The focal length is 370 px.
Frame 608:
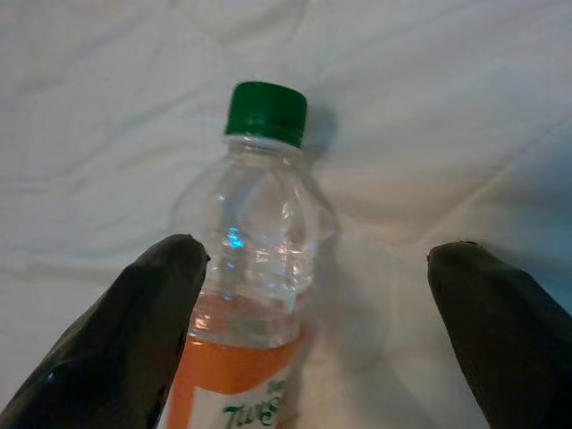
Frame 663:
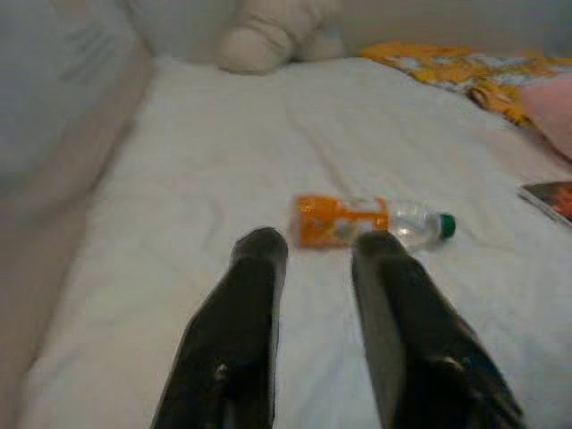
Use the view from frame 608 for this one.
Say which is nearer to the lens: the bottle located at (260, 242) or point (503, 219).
point (503, 219)
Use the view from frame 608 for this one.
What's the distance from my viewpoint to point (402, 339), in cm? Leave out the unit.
12.6
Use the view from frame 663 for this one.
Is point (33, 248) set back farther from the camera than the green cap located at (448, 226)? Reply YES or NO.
NO
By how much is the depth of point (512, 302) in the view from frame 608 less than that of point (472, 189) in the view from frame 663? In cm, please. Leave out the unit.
47.0
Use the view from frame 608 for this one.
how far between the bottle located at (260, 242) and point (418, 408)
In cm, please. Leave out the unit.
7.8
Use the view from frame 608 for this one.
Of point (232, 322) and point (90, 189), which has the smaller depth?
point (232, 322)
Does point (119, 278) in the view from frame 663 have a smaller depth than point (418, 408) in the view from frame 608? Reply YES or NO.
NO
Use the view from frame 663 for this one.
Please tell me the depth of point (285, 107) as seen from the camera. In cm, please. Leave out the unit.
80.8
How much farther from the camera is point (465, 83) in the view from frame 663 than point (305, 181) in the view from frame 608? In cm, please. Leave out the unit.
83.8
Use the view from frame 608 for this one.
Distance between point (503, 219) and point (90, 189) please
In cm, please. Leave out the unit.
27.2
